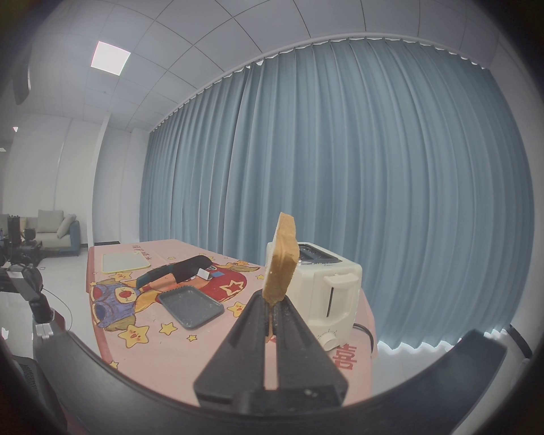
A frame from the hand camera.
Tell me which of the spot at pixel x=243, y=251 and the cream toaster at x=316, y=285 sits nearer to the lens.
a: the spot at pixel x=243, y=251
b: the cream toaster at x=316, y=285

b

How far back from the lens is the spot at pixel x=178, y=247?
a: 30 inches
b: 16 inches

a

Compute the depth of the spot at pixel x=203, y=263 in camera coordinates.
a: 19 inches
b: 47 inches
c: 30 inches
d: 12 inches

a

How far would I have to move to get from the spot at pixel x=221, y=115 to the cream toaster at x=316, y=285 in a straight line?
a: 149 inches
b: 75 inches

b

